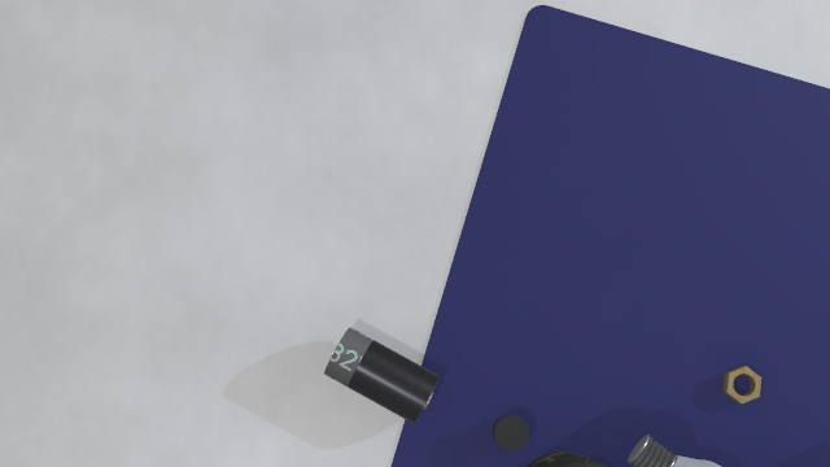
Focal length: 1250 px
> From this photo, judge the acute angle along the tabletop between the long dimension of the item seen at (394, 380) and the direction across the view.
29°
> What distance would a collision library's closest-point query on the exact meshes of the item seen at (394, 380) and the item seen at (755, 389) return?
0.140 metres
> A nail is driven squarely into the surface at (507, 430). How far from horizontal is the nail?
90°
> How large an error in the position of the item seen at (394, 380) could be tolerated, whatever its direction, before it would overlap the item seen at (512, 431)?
0.033 metres
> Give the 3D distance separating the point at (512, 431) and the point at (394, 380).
0.062 metres
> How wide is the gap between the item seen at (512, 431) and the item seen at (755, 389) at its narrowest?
0.099 metres
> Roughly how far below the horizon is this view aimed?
84°
